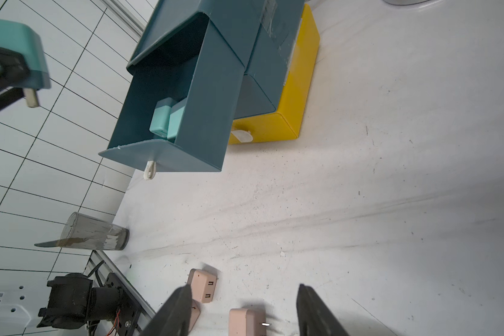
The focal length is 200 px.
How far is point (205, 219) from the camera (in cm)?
42.1
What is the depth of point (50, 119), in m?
0.598
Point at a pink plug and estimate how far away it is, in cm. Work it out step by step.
Position in the image: (245, 329)
Edge pixels: (228, 329), (266, 329)
Span in the image = 266 − 228 = 38 px
True span ≈ 5.1 cm
Depth = focal length × true span ÷ span in the image = 200 × 5.1 ÷ 38 = 26.8 cm
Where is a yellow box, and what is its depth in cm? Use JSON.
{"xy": [294, 94], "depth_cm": 32.2}
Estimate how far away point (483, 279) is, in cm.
17.8
